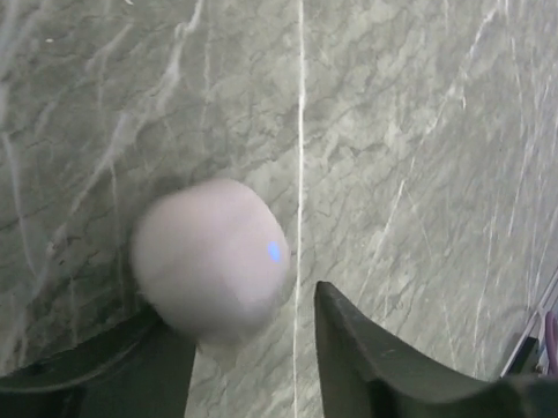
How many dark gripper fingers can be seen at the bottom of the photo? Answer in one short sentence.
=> There are two dark gripper fingers.
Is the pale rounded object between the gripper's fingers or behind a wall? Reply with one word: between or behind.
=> Between
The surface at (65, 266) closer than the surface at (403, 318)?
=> yes
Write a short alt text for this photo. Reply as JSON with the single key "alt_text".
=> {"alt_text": "A blurry, pale rounded object with a small blue spot near two dark gripper fingers, above a grey marble-pattern surface."}
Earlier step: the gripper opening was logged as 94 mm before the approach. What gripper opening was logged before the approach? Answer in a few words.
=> 94 mm
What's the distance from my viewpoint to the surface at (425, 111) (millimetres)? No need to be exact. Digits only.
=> 255
